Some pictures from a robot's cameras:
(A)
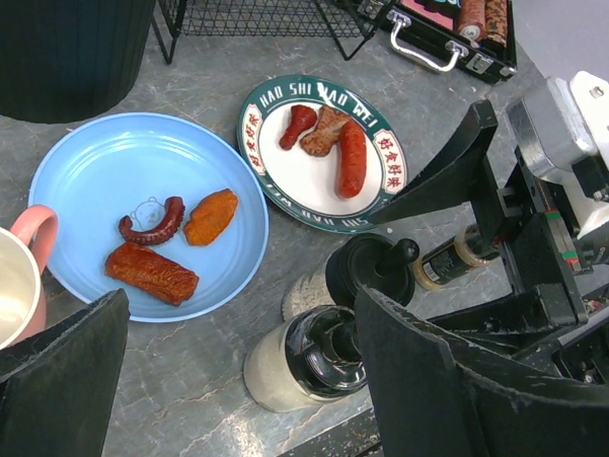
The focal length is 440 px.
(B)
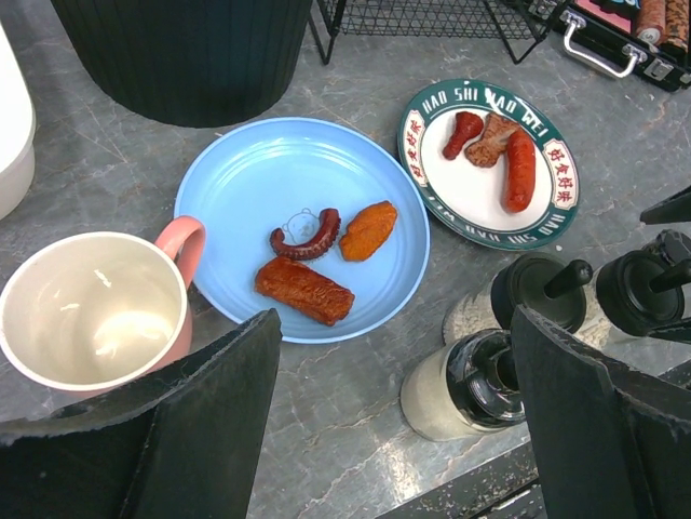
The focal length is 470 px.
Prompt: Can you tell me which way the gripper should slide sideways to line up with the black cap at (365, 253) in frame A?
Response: Right.

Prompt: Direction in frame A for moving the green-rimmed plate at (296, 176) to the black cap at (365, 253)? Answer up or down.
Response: Down.

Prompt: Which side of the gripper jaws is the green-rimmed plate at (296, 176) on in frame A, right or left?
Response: Right.

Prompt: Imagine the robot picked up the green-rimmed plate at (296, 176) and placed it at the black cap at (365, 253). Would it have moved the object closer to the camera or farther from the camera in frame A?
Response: Closer.

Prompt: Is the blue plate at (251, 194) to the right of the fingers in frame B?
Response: No.

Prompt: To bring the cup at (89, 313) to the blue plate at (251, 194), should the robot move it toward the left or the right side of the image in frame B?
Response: Right.

